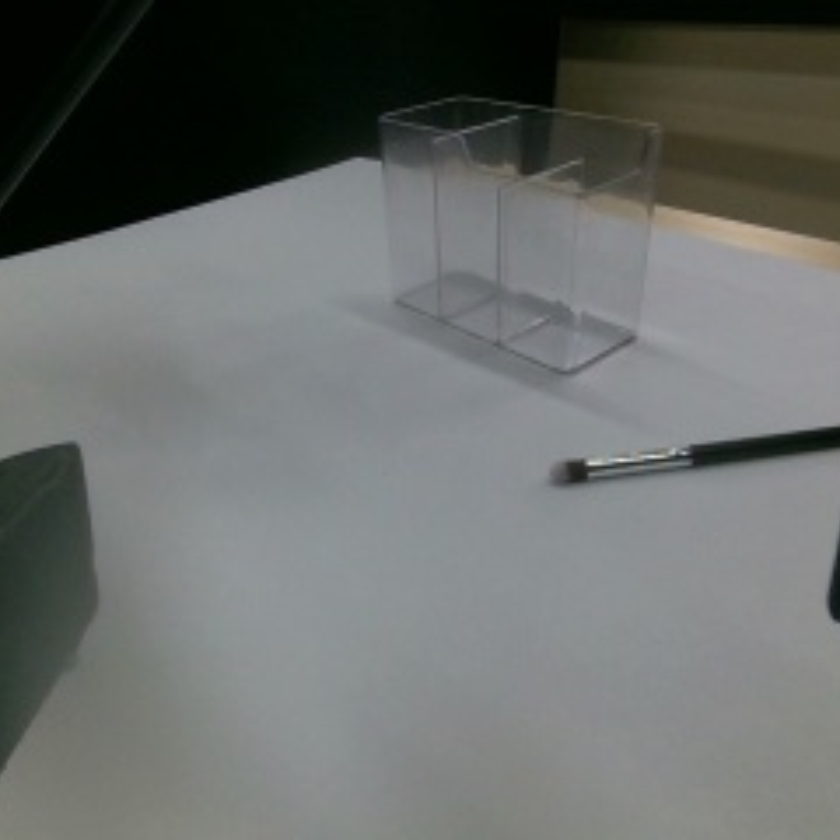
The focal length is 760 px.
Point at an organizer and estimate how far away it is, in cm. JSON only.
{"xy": [519, 183], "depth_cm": 32.0}
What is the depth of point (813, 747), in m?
0.188
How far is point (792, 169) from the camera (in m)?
1.428
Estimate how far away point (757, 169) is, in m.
1.474
